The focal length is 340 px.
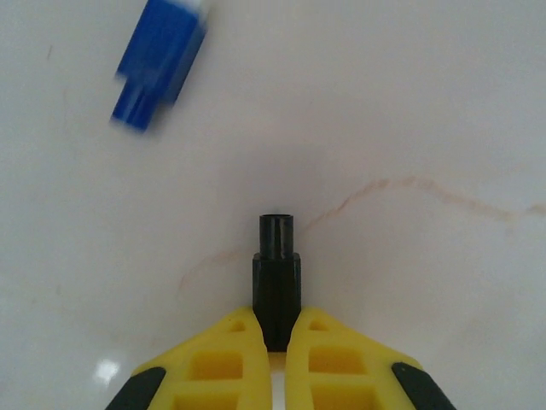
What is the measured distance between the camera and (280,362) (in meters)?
0.08

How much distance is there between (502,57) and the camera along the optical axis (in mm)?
93

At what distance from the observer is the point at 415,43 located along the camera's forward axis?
3.64 inches

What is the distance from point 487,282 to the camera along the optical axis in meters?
0.10

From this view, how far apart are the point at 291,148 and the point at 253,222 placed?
0.076ft

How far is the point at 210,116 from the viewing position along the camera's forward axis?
0.09 meters

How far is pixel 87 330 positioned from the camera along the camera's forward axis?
9.6 centimetres

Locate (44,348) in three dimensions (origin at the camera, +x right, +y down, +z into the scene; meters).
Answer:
(-0.067, 0.042, 0.097)

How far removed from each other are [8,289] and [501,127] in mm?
148

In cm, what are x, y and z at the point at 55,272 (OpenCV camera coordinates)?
(-6.3, 1.9, 9.5)

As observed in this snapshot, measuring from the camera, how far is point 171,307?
0.10m

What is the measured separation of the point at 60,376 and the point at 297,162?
0.09m

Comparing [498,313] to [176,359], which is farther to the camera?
[498,313]

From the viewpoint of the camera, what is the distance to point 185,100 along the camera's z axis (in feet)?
0.30

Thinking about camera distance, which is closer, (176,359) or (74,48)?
(176,359)

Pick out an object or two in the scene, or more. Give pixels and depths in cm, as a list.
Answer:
- loose blue cap (159, 65): 8.1 cm
- stubby black pen cap (277, 272): 8.8 cm

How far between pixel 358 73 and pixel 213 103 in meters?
0.04
